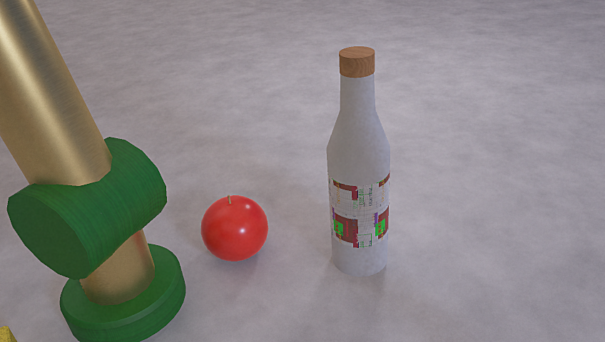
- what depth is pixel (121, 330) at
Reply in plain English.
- Looks like 433 mm.
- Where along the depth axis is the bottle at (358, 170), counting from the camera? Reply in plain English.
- 432 mm, roughly.
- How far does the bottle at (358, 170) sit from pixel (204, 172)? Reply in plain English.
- I get 332 mm.
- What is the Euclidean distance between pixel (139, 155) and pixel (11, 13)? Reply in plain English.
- Around 146 mm.
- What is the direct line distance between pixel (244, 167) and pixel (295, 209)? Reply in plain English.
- ~135 mm
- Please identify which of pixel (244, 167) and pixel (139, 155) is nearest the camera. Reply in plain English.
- That would be pixel (139, 155).
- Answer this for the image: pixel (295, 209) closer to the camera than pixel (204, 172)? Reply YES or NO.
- YES.
